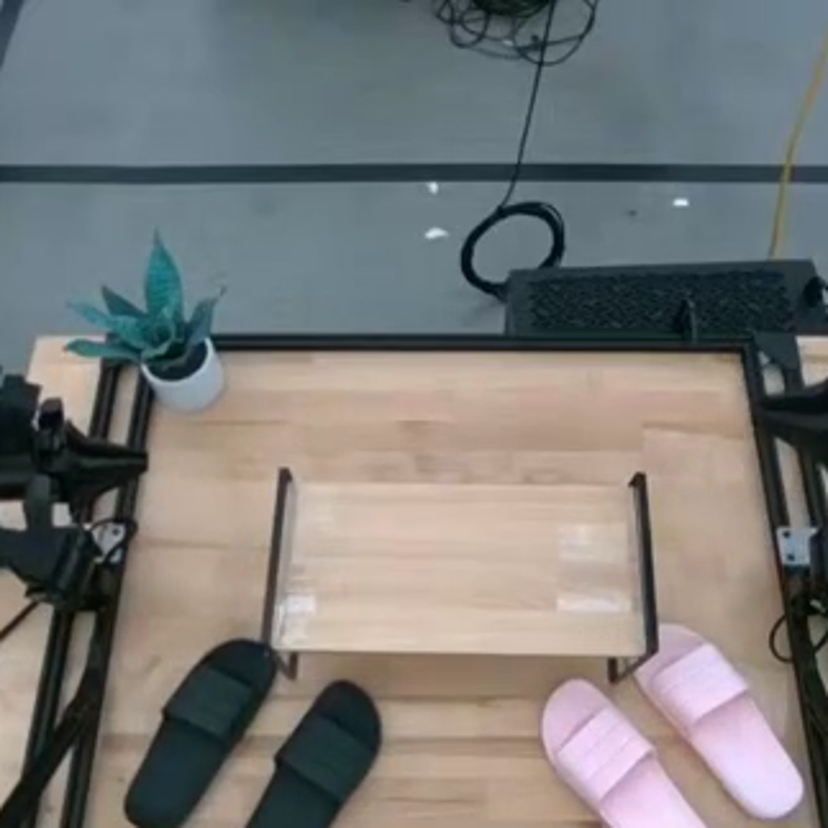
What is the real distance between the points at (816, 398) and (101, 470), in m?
0.622
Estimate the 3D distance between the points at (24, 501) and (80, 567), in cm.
29.1
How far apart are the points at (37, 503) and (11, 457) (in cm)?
6.9
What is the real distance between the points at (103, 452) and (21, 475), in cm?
7.6
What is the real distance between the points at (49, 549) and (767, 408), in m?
0.617
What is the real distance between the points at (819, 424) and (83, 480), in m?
0.632
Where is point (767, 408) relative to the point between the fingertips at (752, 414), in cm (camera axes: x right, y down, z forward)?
1.3, -0.4, 0.0
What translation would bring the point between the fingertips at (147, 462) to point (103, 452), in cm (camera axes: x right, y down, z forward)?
-3.8, -1.0, -0.7
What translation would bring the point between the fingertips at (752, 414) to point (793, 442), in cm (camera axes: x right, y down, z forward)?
2.7, 2.5, -1.8
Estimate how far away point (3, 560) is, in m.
0.904
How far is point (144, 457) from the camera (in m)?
0.773
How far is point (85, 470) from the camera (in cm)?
72.1
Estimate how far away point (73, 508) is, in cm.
72.1
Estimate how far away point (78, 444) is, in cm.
75.3
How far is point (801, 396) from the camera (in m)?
0.684
